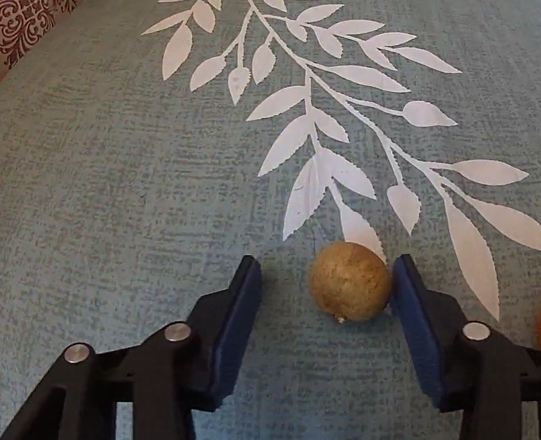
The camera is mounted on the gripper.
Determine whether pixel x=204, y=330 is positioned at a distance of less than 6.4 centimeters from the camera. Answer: no
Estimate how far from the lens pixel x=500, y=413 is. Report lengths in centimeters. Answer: Pixel x=500, y=413 lies at roughly 5.0 centimeters from the camera.
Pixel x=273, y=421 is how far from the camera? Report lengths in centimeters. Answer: The camera is separated from pixel x=273, y=421 by 10.3 centimeters.
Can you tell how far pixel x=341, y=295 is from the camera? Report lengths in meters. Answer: Pixel x=341, y=295 lies at roughly 0.105 meters from the camera.
